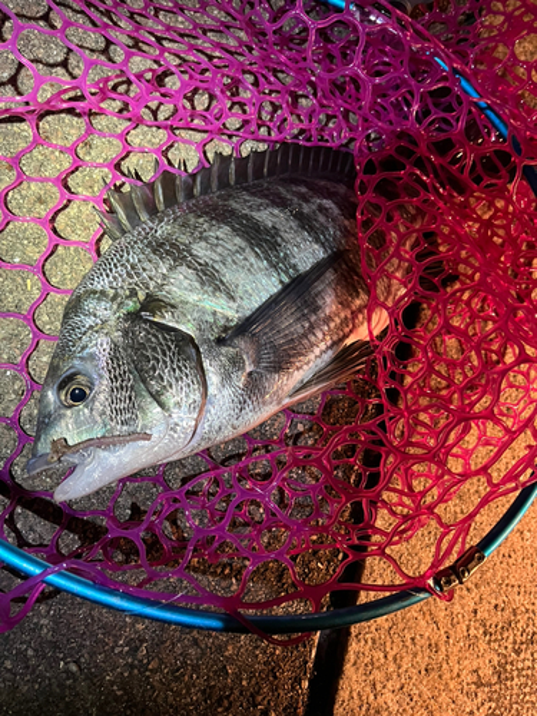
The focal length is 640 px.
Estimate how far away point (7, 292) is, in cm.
60.0
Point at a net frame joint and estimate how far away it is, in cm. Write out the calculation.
Position in the image: (458, 570)
Edge pixels: (436, 589), (483, 552)
Apparent size = sqrt((483 - 436)^2 + (589 - 552)^2) = 60 px
Physical size ≈ 4.5 cm
Distance = focal length * physical size / apparent size = 640 * 4.5 / 60 = 48.0 cm
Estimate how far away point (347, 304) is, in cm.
53.5
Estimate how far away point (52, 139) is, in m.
0.612
